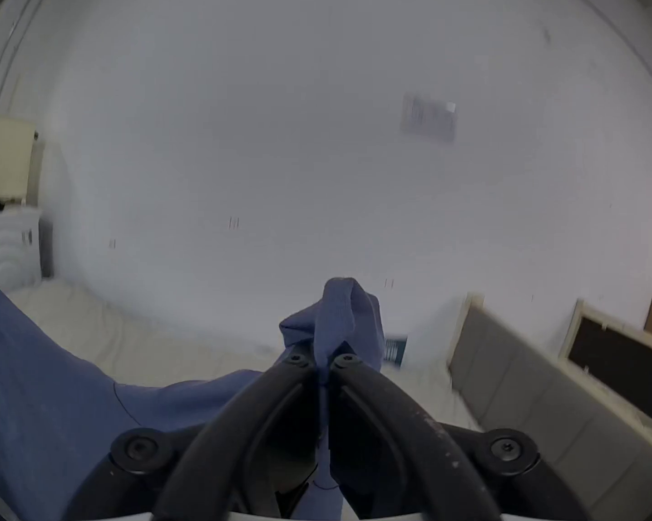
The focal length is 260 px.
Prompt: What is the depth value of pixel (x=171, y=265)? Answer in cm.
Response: 95.2cm

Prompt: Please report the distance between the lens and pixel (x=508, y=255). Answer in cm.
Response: 93.1cm

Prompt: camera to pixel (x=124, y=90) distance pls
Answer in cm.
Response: 79.2cm

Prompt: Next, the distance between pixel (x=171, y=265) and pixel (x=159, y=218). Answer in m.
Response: 0.204m

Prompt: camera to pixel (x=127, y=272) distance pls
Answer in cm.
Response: 96.4cm

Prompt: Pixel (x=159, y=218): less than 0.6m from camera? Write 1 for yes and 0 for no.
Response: 0

